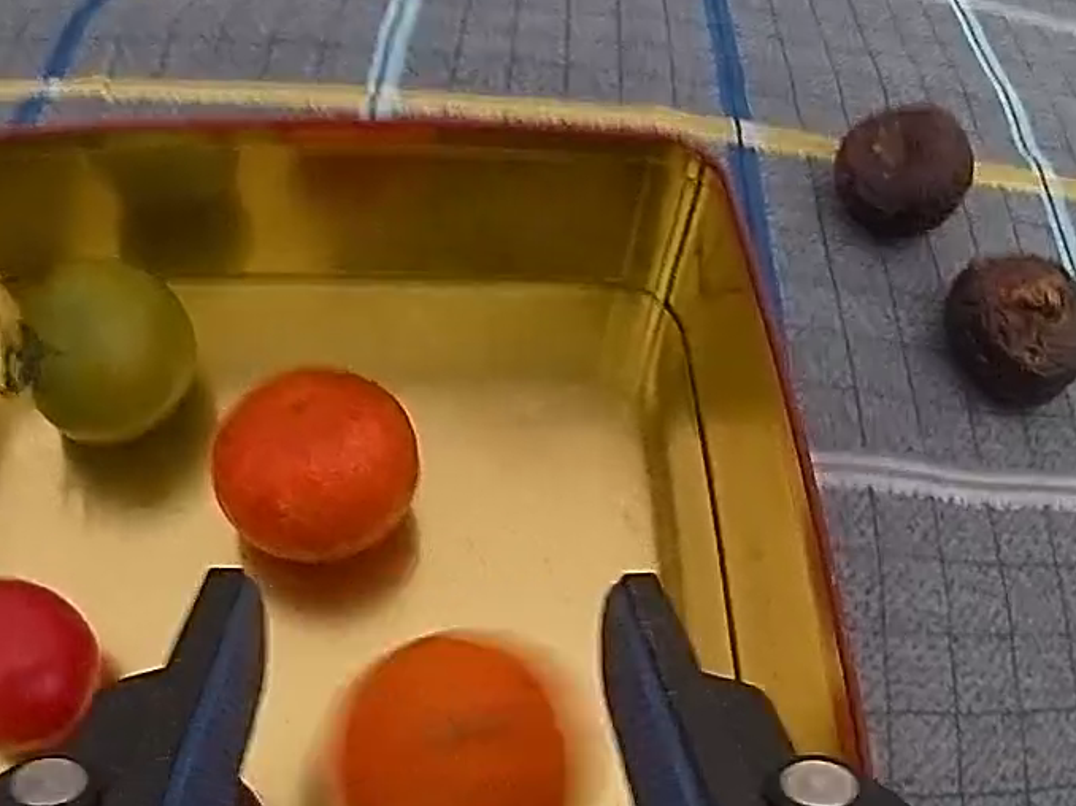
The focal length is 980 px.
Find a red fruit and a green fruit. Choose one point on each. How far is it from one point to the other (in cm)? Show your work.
Red fruit: pixel (11, 667), depth ≈ 14.2 cm
Green fruit: pixel (108, 337), depth ≈ 17.8 cm
Gap across the image ≈ 5.4 cm
Depth gap = 17.8 − 14.2 = 3.6 cm
Distance = √(gap across the image² + depth gap²) = √(5.4² + 3.6²) = 6.5 cm
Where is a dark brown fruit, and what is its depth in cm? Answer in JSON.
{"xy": [1018, 322], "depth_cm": 19.6}
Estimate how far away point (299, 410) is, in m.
0.169
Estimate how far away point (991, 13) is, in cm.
31.8
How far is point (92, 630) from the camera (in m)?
0.173
